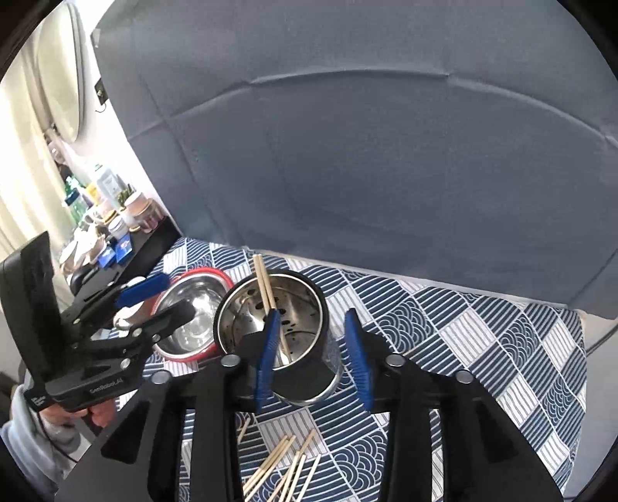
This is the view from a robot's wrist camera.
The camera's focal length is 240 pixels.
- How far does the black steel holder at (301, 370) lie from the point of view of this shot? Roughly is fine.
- 18 centimeters
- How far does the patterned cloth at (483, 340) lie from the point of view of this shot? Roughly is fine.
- 28 centimeters
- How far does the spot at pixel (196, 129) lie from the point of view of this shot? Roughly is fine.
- 29 centimeters
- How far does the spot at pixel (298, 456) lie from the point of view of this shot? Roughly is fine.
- 23 centimeters
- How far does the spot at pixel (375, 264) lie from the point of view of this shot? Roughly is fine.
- 39 centimeters
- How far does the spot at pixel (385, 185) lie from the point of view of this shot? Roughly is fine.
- 26 centimeters
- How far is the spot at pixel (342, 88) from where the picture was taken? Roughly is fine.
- 19 centimeters
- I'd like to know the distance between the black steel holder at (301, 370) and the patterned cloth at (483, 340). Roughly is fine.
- 30 centimeters
